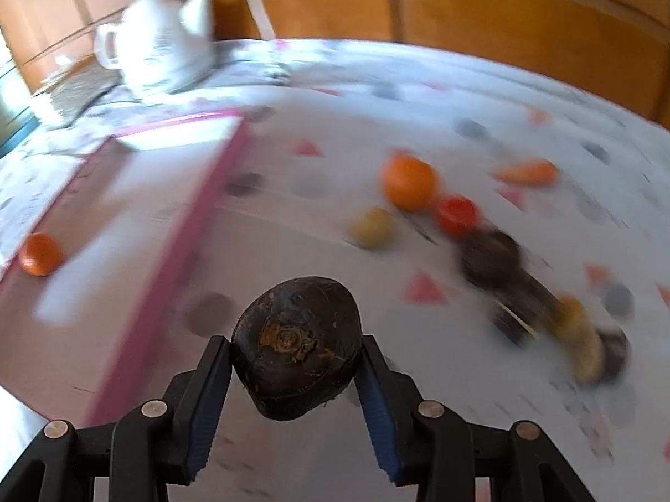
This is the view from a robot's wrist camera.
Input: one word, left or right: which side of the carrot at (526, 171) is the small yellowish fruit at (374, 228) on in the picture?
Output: left
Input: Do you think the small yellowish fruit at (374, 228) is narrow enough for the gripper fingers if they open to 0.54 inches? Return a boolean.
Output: False
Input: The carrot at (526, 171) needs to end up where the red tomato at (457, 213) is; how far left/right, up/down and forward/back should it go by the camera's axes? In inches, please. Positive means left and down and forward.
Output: [3.4, 1.6, -0.9]
